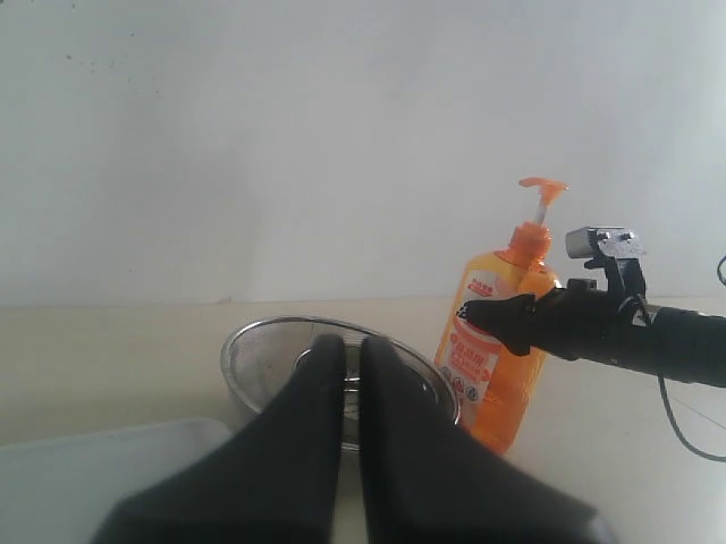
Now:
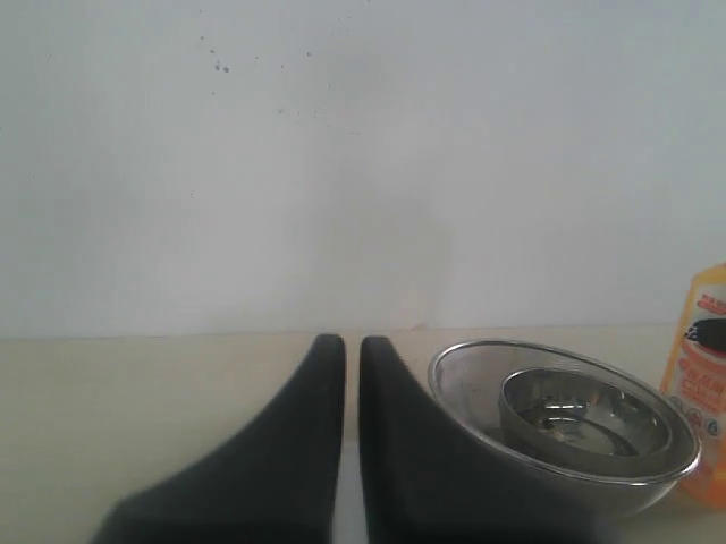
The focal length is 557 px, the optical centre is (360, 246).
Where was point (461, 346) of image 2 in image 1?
[260, 323]
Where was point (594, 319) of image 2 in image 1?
[391, 293]
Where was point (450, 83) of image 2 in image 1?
[265, 52]
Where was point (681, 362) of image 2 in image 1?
[452, 336]
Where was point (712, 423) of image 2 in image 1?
[472, 390]
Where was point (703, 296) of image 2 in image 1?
[474, 280]
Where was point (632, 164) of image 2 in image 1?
[430, 154]
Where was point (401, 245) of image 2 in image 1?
[206, 216]
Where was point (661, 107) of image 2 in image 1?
[457, 103]
